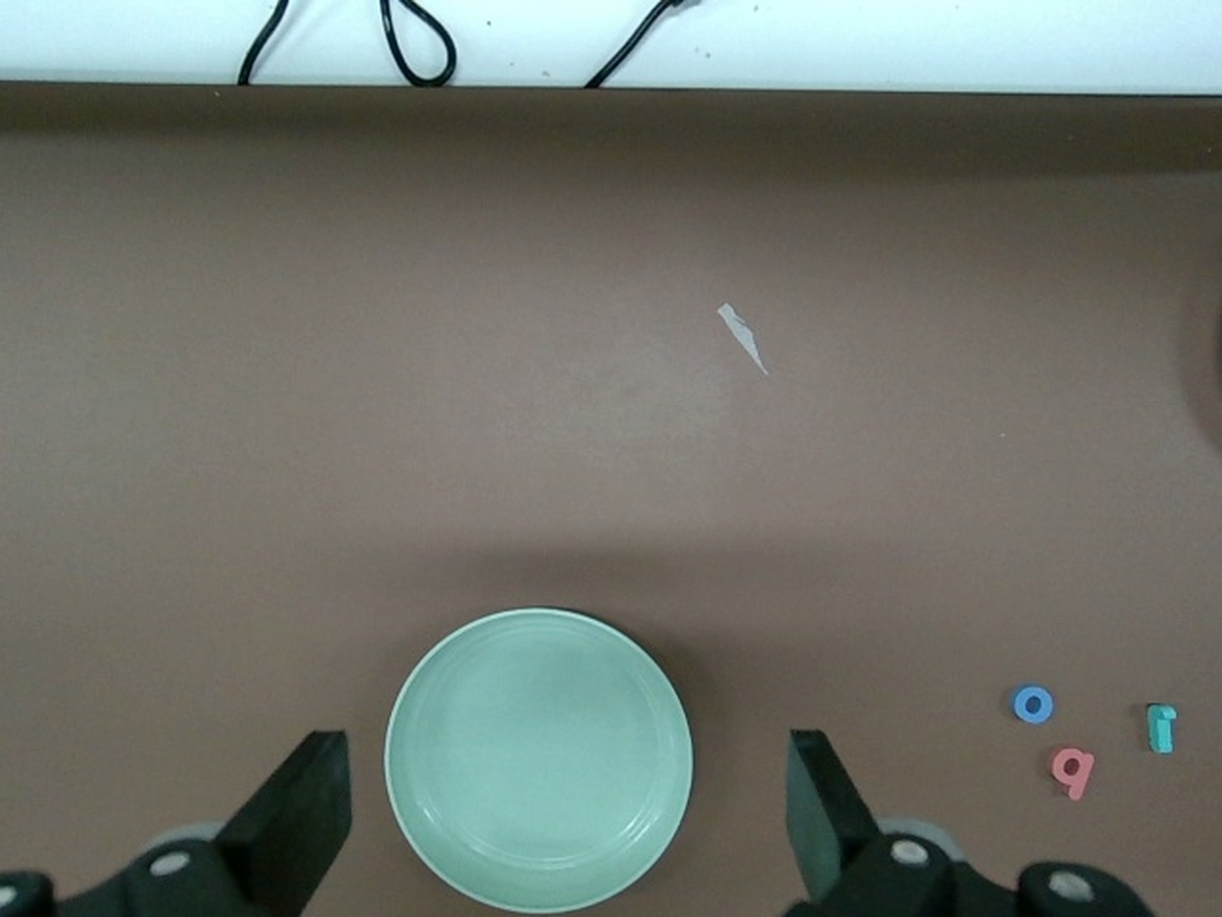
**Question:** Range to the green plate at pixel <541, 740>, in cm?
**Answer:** 49.4 cm

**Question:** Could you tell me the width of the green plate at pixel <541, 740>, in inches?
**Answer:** 7.7 in

